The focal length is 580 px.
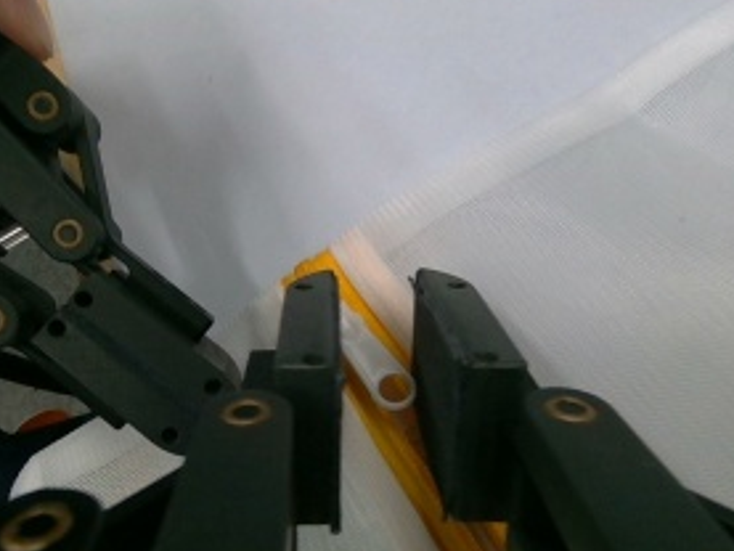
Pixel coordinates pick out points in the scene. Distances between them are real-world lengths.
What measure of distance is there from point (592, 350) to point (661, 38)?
8.5 centimetres

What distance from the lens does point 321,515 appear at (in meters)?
0.069

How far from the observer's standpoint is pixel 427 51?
15.6cm

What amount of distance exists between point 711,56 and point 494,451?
0.350 ft

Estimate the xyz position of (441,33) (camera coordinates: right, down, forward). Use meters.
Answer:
(0.020, -0.066, 0.158)

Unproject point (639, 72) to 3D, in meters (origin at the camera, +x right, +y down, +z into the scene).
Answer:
(0.060, -0.045, 0.132)

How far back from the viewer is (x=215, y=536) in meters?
0.046

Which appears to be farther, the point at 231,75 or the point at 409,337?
the point at 231,75

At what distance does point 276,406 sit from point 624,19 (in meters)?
0.132

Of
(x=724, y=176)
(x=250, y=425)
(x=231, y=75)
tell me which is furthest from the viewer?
(x=231, y=75)

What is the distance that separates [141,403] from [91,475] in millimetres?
24

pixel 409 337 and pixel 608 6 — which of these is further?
pixel 608 6

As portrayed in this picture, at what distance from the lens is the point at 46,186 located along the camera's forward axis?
0.287ft

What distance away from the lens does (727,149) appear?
0.388 ft

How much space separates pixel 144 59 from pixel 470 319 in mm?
157

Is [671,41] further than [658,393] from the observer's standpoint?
Yes

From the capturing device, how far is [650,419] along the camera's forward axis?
0.284ft

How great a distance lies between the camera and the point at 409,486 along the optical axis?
87 mm

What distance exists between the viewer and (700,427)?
8.5 centimetres

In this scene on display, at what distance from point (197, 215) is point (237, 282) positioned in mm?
25

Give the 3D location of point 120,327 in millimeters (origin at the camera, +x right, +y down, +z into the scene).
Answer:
(-44, 9, 101)

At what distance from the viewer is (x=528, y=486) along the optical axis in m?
0.066

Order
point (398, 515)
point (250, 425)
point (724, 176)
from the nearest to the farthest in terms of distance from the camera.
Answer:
point (250, 425)
point (398, 515)
point (724, 176)
